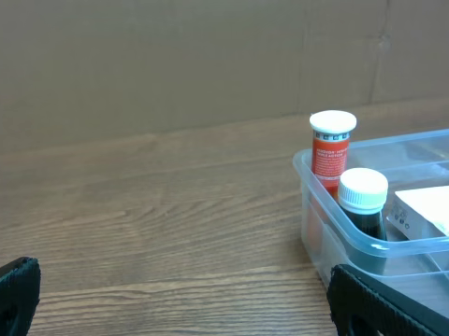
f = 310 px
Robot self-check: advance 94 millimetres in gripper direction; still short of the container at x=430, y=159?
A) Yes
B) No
A
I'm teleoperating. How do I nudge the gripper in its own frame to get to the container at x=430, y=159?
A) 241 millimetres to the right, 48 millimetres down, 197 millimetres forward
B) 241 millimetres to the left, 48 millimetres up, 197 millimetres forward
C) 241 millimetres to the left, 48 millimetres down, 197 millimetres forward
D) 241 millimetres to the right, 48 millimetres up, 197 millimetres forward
A
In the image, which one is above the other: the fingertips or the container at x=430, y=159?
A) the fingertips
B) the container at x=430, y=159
B
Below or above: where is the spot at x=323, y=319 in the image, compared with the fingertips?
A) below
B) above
A
